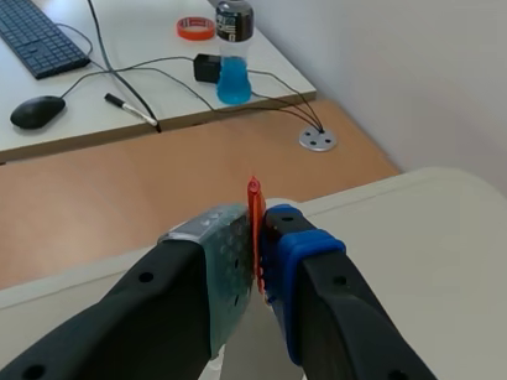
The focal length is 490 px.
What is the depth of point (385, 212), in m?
0.477
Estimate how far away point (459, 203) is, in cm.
49.7
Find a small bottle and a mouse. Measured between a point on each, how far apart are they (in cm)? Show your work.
Small bottle: pixel (235, 11), depth ≈ 84.1 cm
Mouse: pixel (34, 113), depth ≈ 84.9 cm
Difference across the image ≈ 39.9 cm
Depth difference = 84.9 - 84.1 = 0.8 cm
Total distance = √(difference across the image² + depth difference²) = √(39.9² + 0.8²) = 39.9 cm
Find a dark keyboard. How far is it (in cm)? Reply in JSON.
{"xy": [42, 47], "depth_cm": 103.0}
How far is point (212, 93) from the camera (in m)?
0.986
